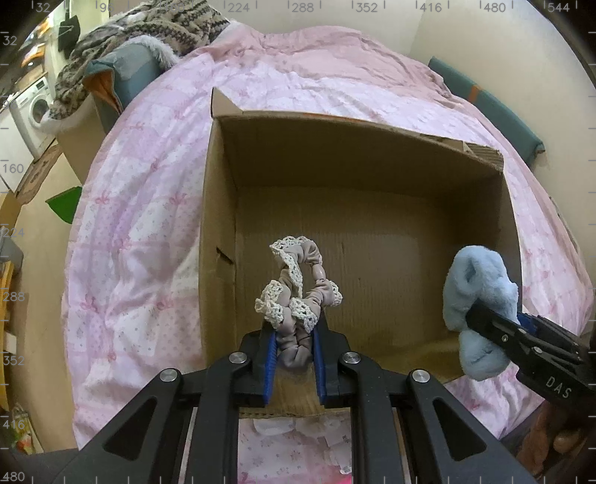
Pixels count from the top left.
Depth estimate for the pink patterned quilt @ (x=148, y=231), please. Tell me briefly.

About 22.3 cm.

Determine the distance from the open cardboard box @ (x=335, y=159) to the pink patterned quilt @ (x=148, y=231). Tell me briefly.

Approximately 21.2 cm.

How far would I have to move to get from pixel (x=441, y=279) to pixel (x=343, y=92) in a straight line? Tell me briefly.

Close to 55.1 cm.

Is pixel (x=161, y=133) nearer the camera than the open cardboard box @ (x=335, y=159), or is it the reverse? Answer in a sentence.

The open cardboard box @ (x=335, y=159) is closer to the camera.

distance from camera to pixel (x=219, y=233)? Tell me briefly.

Looks like 14.6 cm.

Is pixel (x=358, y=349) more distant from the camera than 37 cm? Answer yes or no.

No

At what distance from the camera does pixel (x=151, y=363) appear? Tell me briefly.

Roughly 15.8 cm.

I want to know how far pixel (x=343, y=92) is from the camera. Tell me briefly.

Around 51.2 cm.

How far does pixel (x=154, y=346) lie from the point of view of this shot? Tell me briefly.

About 16.7 cm.

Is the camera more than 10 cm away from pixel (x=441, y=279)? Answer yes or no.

Yes

